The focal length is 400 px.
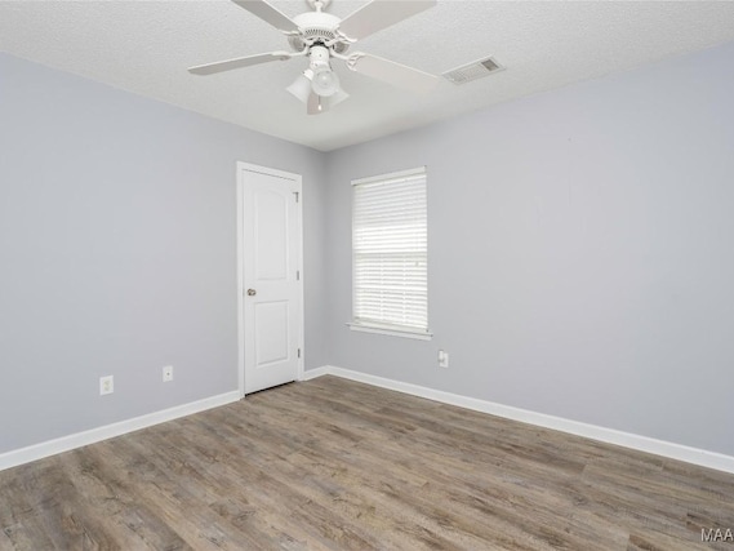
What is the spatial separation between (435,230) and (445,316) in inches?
31.9

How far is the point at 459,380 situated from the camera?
358cm

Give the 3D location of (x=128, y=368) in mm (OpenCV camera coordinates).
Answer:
(-1821, 710, 3072)

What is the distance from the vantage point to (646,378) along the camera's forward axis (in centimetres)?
265

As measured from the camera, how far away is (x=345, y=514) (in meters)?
2.03

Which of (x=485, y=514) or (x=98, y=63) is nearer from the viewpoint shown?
(x=485, y=514)

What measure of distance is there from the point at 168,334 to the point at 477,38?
10.2 feet

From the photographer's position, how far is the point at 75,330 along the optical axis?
2.81 meters

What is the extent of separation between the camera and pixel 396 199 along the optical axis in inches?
161

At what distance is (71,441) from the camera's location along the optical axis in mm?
2774

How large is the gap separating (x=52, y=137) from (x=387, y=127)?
2.62 metres

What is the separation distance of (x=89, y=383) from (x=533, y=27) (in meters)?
3.68

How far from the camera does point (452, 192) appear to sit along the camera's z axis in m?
3.62

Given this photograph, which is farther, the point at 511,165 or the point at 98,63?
the point at 511,165

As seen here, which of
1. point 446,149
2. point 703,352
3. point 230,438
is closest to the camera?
point 703,352

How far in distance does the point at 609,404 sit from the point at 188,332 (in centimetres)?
333

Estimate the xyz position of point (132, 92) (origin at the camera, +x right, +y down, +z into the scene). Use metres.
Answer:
(-1.80, -1.40, 3.09)

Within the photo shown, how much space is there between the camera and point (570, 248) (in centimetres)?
296

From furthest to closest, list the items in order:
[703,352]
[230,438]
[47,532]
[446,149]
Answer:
1. [446,149]
2. [230,438]
3. [703,352]
4. [47,532]

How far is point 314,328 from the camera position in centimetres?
457

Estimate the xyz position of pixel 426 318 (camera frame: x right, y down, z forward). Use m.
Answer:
(0.57, 0.41, 3.85)

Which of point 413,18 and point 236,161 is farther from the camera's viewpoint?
point 236,161

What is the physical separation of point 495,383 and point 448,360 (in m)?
0.47
